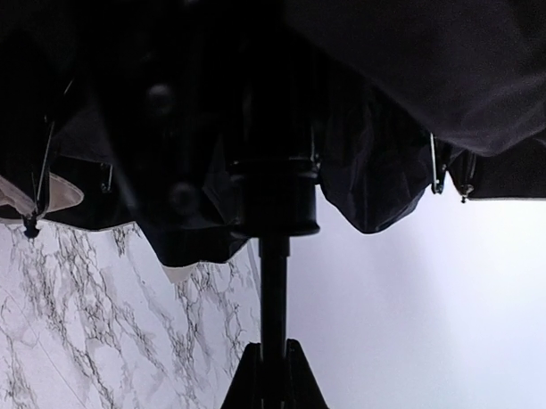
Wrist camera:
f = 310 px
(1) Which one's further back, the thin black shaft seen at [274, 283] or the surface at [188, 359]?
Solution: The surface at [188, 359] lies farther out.
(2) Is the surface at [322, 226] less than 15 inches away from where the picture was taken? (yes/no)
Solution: no
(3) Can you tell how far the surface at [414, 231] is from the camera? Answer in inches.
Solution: Somewhere near 21 inches.
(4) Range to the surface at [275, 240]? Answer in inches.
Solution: Around 3 inches.
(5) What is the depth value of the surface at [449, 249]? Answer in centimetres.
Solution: 48 centimetres, roughly.
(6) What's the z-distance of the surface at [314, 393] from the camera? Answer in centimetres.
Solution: Somewhere near 6 centimetres.
